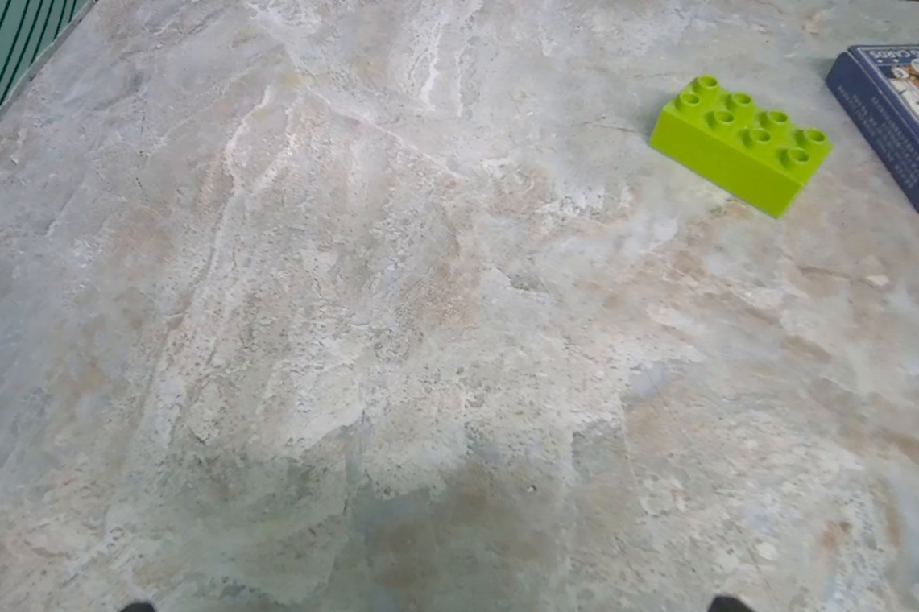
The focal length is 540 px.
Roughly how long would you say the green brick at (743, 146) is?
Taking its longest dimension, the green brick at (743, 146) measures about 6.4 centimeters.

Depth of the green brick at (743, 146) from the viewer?
The green brick at (743, 146) is at a depth of 23.2 centimeters.

